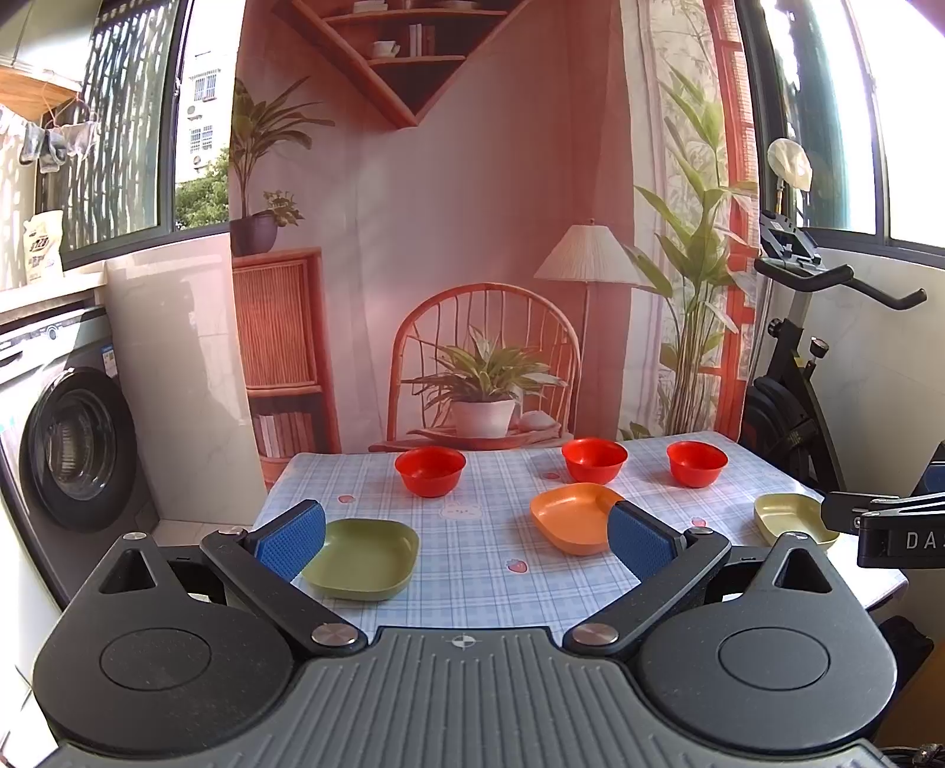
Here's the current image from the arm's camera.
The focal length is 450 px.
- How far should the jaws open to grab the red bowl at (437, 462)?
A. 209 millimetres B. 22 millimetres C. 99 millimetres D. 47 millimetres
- C
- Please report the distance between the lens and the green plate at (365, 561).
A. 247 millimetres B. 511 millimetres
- B
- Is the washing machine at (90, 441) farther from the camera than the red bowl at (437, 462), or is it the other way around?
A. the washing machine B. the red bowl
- A
